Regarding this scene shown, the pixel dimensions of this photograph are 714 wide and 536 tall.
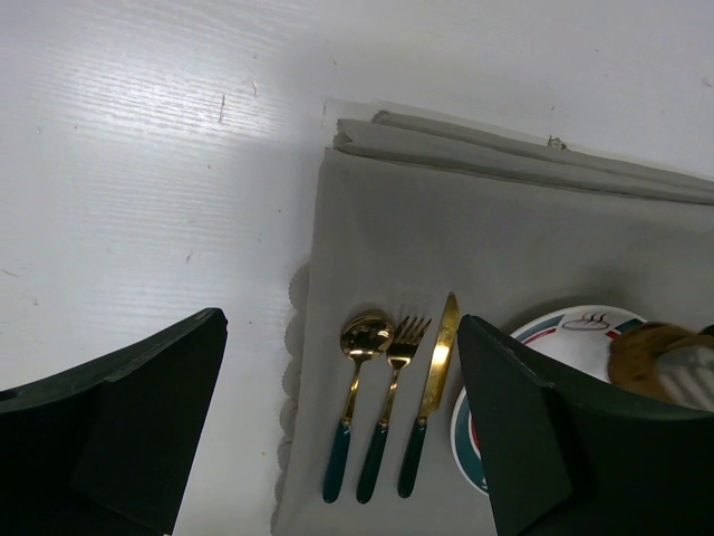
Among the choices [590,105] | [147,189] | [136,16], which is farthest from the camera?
[590,105]

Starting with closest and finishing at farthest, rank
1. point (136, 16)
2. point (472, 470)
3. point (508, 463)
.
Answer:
point (508, 463) < point (136, 16) < point (472, 470)

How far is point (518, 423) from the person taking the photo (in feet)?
0.305

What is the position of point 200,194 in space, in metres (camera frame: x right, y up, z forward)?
(-0.103, 0.051, 0.288)

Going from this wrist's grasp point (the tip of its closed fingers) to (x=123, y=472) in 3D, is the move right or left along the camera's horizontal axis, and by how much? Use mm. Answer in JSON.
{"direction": "left", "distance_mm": 41}

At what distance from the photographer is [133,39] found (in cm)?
25.3

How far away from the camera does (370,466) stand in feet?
1.232

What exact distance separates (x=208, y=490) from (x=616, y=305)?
0.376 meters

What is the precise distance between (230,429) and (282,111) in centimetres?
24.7

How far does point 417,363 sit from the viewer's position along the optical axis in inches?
13.82

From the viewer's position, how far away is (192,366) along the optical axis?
0.403 ft

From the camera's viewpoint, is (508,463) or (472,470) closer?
(508,463)

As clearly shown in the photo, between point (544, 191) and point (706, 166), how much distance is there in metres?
0.141

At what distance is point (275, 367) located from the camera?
33.9 centimetres

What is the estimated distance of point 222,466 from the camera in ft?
1.193

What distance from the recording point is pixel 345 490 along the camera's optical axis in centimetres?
38.2

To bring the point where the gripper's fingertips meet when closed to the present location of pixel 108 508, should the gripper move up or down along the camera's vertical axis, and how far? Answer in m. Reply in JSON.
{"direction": "down", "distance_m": 0.029}

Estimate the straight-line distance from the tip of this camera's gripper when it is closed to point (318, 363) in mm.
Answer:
186

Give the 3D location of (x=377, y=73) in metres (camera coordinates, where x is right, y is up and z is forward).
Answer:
(0.013, 0.127, 0.278)

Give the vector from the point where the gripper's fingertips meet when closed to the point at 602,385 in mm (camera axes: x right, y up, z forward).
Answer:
(54, -5, -65)

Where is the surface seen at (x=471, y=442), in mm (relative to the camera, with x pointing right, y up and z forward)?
(98, -146, 373)

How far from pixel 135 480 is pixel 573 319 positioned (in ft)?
1.090

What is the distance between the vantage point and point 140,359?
9.8 centimetres

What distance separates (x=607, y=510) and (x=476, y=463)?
1.136 ft

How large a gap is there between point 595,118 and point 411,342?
0.683ft
